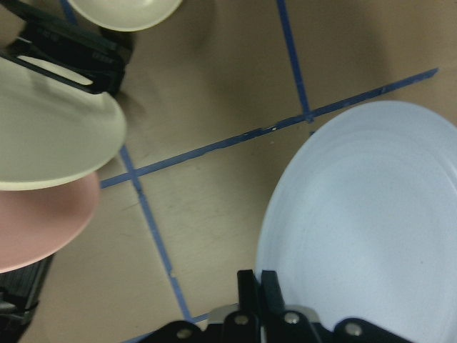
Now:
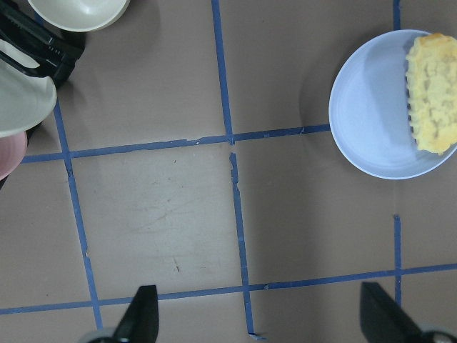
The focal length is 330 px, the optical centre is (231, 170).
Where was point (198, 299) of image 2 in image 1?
hidden
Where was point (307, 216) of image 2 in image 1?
hidden
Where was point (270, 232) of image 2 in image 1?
hidden
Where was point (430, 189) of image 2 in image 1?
out of view
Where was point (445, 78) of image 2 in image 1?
out of view
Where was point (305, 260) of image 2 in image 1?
hidden
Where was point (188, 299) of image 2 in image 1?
hidden
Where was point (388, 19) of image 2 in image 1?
out of view
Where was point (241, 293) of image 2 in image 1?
hidden
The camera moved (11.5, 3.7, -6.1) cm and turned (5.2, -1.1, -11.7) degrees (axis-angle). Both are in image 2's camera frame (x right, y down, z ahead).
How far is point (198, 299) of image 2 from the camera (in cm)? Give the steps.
Same point in image 1: hidden, so can't triangulate
Estimated depth ≈ 53.2 cm
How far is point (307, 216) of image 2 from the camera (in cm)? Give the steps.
Same point in image 1: hidden, so can't triangulate
Estimated depth ≈ 50.5 cm
